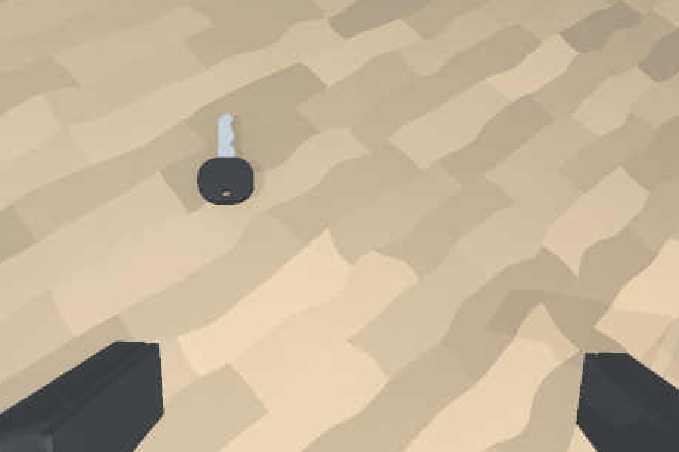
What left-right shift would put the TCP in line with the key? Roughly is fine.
Roughly 0.07 m to the left for the key.

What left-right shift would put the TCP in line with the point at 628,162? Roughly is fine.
Roughly 0.14 m to the right for the point at 628,162.

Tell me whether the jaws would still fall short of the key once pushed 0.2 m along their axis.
No

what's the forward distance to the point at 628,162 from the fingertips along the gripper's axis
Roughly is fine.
0.18 m from the fingertips.

